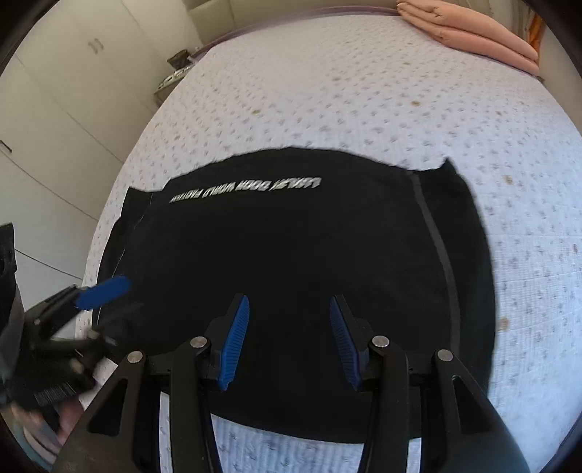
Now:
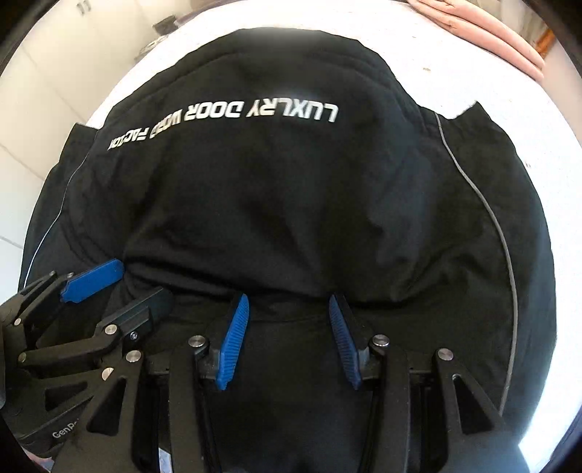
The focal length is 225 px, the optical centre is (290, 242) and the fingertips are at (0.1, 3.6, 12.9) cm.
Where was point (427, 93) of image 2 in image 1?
[413, 133]
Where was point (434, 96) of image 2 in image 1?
[420, 135]
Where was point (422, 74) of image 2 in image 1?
[411, 110]
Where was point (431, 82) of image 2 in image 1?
[419, 117]
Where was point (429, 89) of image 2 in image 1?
[415, 128]
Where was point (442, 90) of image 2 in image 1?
[428, 124]
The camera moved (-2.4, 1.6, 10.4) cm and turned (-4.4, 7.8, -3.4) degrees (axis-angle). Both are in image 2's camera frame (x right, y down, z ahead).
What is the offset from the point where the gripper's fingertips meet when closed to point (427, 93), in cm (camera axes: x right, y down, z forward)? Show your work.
Same point in image 1: (413, 133)
Lens distortion: too large to triangulate
Estimated depth ≈ 14.8 cm
Right of the camera ≈ 13.1 cm
Down from the camera ≈ -14.2 cm
From the fingertips = (right, down, depth) − fingertips = (13.1, -14.2, 14.8) − (0.1, 3.6, 12.9) = (13.0, -17.8, 1.9) cm
Between the fingers? no
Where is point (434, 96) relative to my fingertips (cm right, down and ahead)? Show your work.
Same point in image 1: (420, 135)
Lens distortion: too large to triangulate
Estimated depth ≈ 14.6 cm
Right of the camera ≈ 13.8 cm
Down from the camera ≈ -13.9 cm
From the fingertips = (right, down, depth) − fingertips = (13.8, -13.9, 14.6) − (0.1, 3.6, 12.9) = (13.7, -17.5, 1.7) cm
Between the fingers? no
